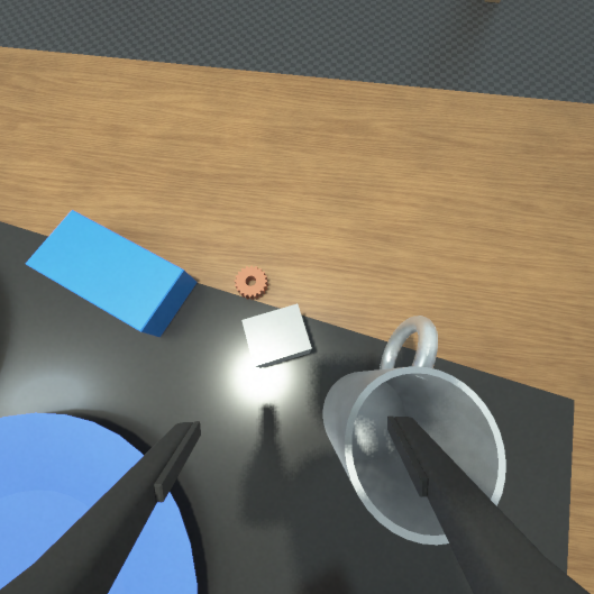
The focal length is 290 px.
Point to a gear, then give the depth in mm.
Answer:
(247,279), 253 mm

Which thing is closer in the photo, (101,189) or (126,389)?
(126,389)

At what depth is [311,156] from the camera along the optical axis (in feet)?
0.98

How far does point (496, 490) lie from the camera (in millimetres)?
118

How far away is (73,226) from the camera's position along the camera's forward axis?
0.789 ft

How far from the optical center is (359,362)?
0.24 metres

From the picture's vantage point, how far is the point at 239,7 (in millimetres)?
1619

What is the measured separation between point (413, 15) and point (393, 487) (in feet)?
7.54

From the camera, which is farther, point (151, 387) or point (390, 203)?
point (390, 203)

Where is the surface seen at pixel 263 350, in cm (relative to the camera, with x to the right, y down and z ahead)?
(-2.3, 3.8, 20.4)

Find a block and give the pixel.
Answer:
[276,336]

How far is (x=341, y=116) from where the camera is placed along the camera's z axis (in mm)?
313

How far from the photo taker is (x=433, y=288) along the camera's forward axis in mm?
259

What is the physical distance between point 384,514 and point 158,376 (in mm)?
194

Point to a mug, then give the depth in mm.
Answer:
(432, 411), 177 mm

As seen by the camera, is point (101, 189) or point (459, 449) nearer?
point (459, 449)

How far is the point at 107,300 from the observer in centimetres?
22.3

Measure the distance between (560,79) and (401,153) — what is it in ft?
6.45

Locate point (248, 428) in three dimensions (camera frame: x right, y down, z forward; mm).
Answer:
(-38, 104, 228)

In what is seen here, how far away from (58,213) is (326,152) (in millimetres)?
274
